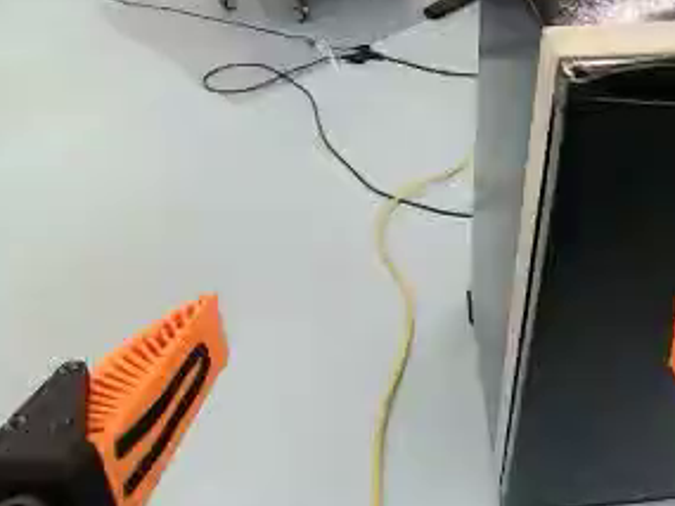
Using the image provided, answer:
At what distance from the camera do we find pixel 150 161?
1703 mm

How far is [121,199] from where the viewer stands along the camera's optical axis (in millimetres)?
1597

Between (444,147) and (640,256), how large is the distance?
1.139 metres

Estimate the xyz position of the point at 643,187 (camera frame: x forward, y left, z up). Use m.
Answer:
(0.419, -0.246, 0.051)

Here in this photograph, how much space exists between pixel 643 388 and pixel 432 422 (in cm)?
45.3

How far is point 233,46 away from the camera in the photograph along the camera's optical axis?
2.185 metres

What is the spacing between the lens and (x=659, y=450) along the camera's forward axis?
29.70 inches

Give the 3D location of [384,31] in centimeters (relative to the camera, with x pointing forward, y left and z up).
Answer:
(213.1, -18.0, 86.3)

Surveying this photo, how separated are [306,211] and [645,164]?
1110 millimetres

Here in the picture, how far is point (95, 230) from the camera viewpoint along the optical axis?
1530mm

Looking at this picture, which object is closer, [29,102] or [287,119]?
[287,119]

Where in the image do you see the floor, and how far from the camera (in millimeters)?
(188, 192), 1580 millimeters

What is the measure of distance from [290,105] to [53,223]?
28.42 inches

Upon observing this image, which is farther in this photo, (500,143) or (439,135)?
(439,135)

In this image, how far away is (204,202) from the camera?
60.71 inches

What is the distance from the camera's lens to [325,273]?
4.298ft

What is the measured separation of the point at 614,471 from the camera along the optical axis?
799 millimetres

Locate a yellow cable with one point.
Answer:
[380,450]

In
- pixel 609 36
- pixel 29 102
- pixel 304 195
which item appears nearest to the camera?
pixel 609 36
